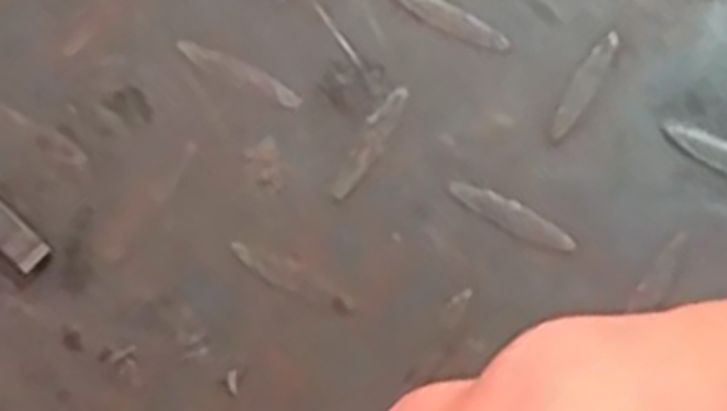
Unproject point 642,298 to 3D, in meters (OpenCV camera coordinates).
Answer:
(0.048, 0.016, 0.224)

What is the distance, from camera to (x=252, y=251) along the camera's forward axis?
0.740ft

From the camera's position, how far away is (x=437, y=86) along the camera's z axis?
234 millimetres

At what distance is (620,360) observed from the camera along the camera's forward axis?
0.127 m

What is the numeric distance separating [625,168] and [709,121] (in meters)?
0.018

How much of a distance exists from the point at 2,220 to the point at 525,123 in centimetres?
9.3

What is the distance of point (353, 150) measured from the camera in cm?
23.0

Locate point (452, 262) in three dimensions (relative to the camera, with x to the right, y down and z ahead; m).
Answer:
(0.015, 0.010, 0.226)

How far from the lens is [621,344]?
0.426ft

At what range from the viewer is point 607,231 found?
0.750 feet

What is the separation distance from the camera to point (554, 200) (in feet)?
0.753

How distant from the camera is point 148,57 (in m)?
0.234

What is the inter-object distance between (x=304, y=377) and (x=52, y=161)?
59 millimetres

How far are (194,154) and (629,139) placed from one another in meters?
0.077

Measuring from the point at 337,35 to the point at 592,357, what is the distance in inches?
4.74

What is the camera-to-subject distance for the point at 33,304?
0.222 meters

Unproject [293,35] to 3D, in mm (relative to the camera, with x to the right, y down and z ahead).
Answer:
(-13, -31, 235)

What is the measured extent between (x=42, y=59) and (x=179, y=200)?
0.037 metres
